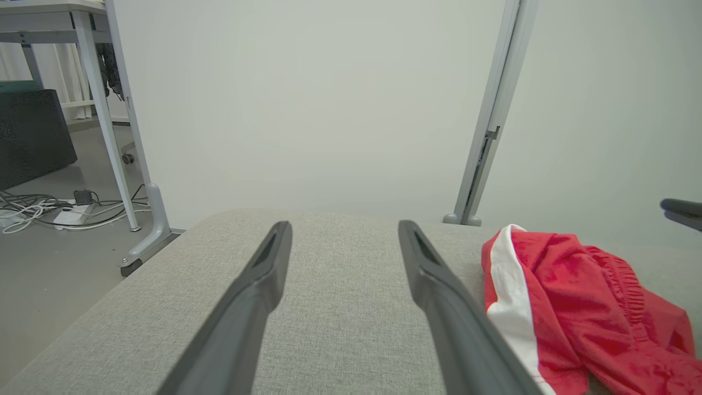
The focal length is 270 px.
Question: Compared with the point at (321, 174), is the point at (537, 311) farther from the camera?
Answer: Nope.

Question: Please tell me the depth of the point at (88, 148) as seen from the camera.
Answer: 194 cm.

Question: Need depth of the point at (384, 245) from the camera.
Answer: 38 cm.

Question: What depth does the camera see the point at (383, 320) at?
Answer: 26 cm.

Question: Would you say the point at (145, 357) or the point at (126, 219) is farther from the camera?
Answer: The point at (126, 219).

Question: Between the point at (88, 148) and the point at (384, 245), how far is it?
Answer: 255 cm.

